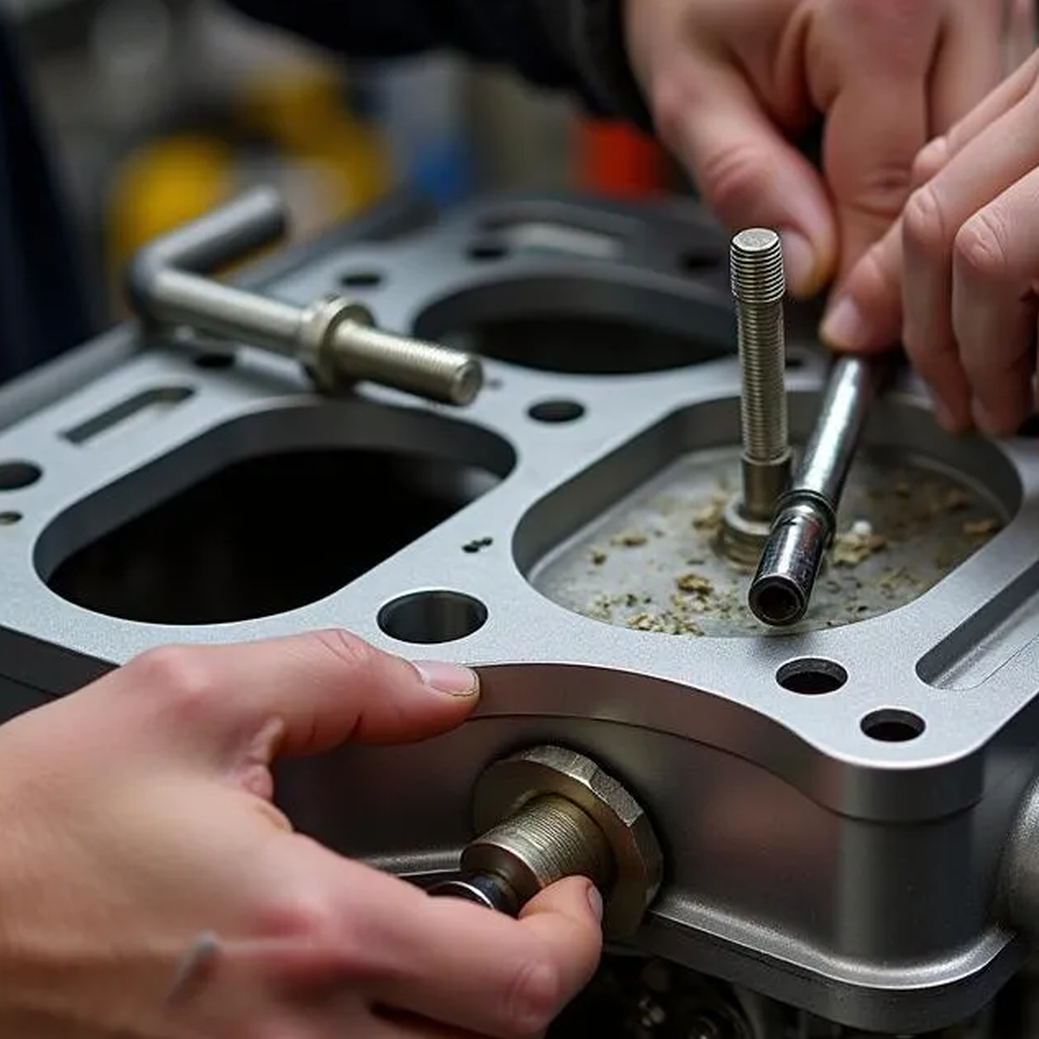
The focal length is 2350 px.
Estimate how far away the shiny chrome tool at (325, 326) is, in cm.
67.8
